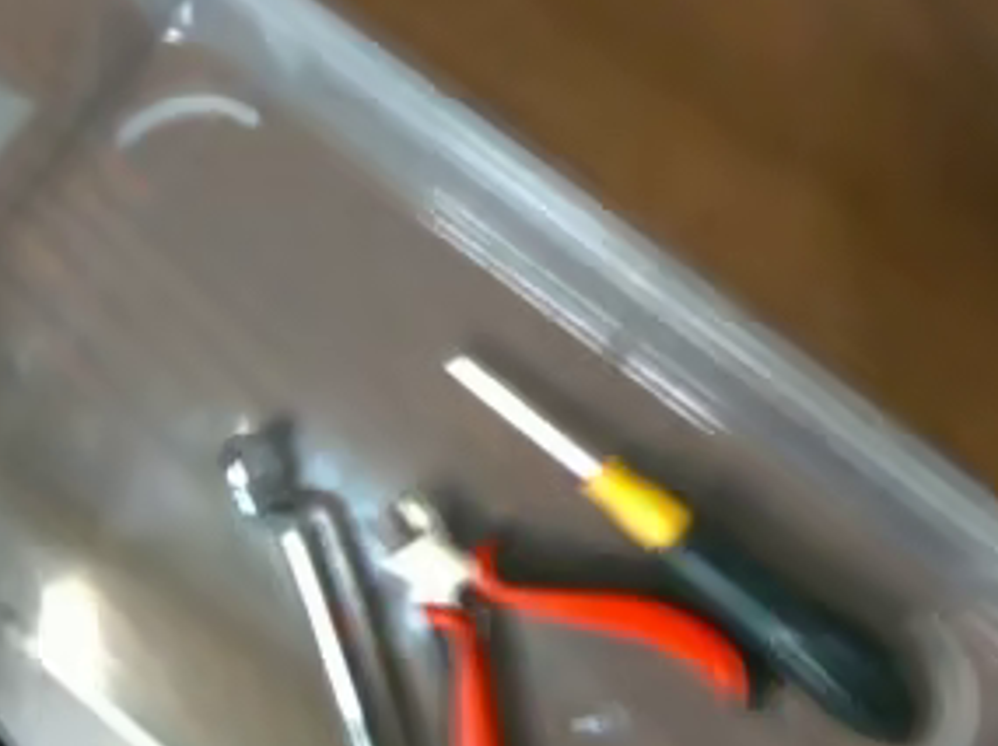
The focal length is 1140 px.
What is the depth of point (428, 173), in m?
0.300
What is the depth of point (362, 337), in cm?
30.0
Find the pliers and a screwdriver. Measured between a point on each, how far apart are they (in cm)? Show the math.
Pliers: at (449, 572), depth ≈ 29.7 cm
Screwdriver: at (814, 649), depth ≈ 28.1 cm
Gap across the image ≈ 9.3 cm
Depth gap = 29.7 - 28.1 = 1.6 cm
Straight-line distance = √(gap across the image² + depth gap²) = √(9.3² + 1.6²) = 9.4 cm
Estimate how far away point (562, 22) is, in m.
0.299
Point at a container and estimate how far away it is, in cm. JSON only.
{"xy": [43, 215], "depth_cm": 30.5}
